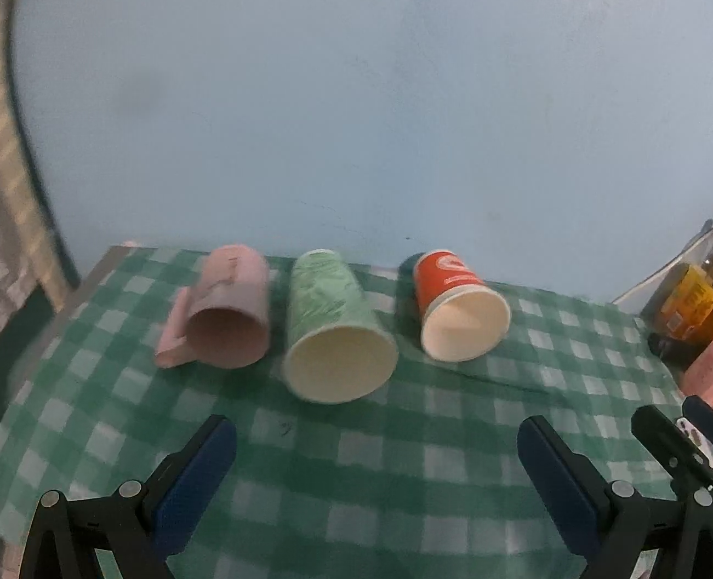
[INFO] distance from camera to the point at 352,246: 41cm
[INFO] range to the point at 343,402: 27cm
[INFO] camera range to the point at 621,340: 40cm
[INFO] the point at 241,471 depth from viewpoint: 21cm
